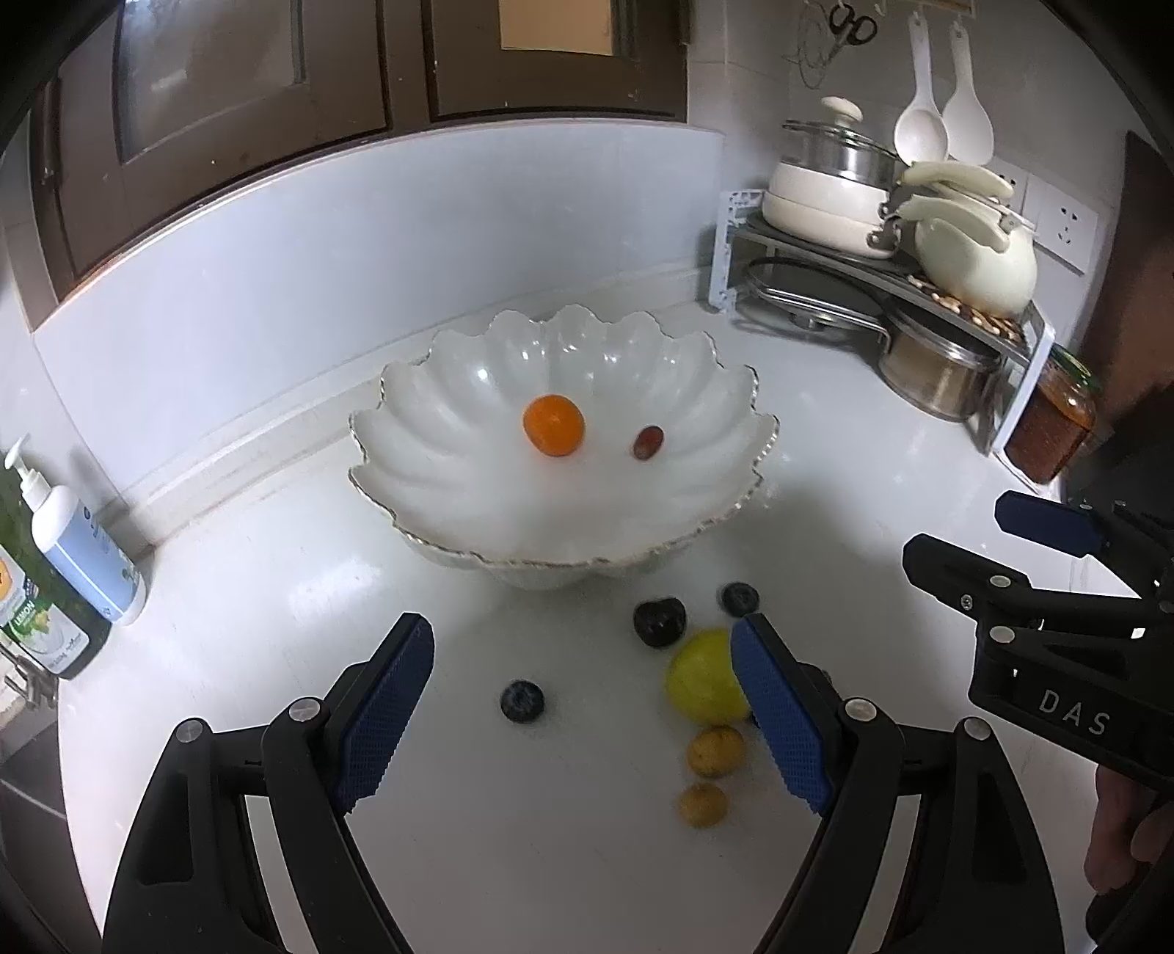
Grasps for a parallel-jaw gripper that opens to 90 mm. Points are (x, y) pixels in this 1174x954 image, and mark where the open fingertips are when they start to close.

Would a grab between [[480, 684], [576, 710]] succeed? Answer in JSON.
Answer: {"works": true}

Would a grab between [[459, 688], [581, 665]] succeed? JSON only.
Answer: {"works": false, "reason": "slips"}

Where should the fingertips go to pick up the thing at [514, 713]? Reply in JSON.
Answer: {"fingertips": [[469, 715], [579, 693]]}

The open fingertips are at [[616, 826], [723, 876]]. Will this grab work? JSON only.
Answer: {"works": false, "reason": "misses"}

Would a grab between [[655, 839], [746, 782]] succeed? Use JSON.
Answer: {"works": true}

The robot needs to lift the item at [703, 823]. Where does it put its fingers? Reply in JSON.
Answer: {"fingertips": [[685, 768], [714, 846]]}

